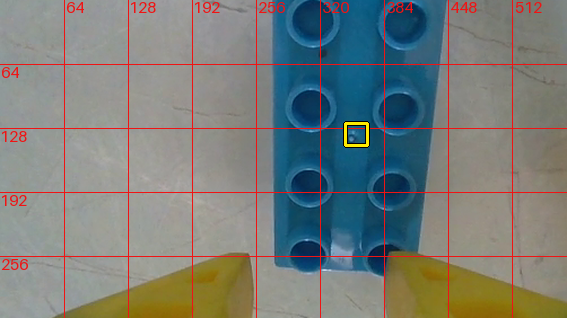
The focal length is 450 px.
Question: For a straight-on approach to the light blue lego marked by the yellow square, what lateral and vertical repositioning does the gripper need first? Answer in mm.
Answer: 8 to the right, 28 up

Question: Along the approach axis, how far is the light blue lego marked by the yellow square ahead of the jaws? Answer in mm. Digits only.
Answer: 10

